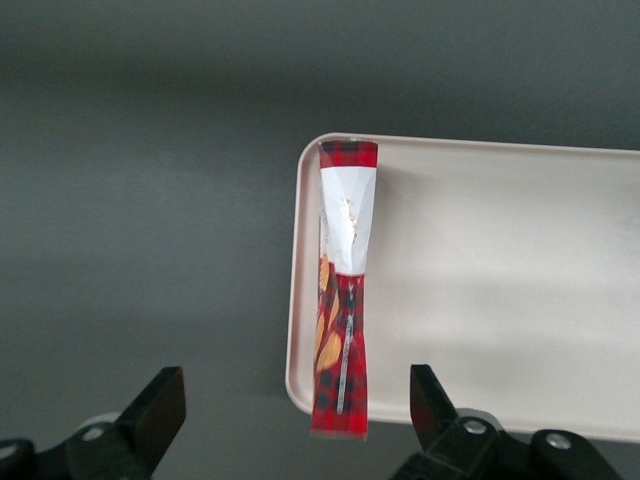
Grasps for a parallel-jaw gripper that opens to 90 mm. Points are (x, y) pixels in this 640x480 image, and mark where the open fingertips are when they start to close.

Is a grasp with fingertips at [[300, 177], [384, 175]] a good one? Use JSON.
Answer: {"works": false, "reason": "off_balance"}

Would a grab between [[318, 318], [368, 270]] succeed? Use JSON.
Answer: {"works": false, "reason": "slips"}

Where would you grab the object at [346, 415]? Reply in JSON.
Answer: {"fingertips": [[310, 284], [377, 286]]}

